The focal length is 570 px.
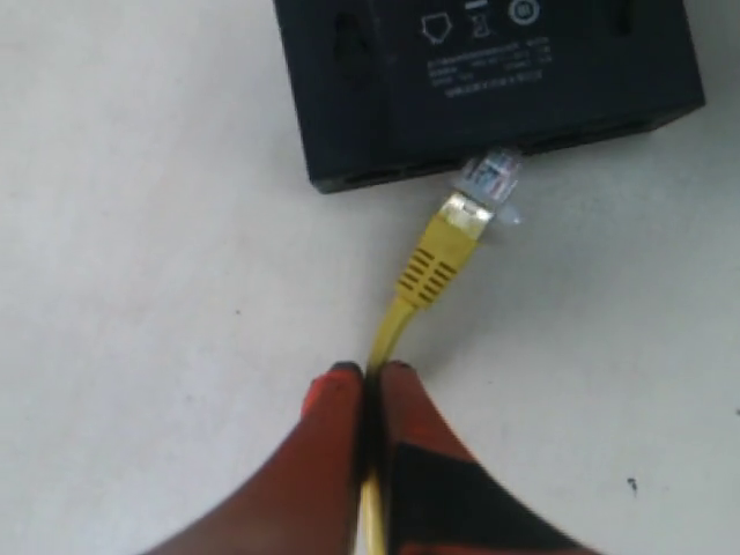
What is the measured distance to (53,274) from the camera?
136mm

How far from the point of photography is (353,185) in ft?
0.418

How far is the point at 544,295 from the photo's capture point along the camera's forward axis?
0.435 feet

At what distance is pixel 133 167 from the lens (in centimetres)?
13.6

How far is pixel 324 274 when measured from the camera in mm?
134

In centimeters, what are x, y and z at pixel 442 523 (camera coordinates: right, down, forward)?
(0.8, 3.1, 6.5)

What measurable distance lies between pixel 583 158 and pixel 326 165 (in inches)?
2.44

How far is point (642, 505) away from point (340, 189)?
0.100m

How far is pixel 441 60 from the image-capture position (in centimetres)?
11.1

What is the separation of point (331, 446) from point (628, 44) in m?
0.091

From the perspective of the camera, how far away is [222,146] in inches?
5.34

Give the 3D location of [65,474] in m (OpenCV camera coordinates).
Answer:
(-0.071, 0.052, 0.134)

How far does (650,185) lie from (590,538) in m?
0.082

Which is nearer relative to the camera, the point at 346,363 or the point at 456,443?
the point at 456,443

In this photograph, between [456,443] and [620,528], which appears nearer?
[456,443]

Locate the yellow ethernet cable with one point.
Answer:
(429, 268)

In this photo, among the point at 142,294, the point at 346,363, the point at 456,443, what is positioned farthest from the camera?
the point at 142,294

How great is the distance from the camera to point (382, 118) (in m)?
0.112
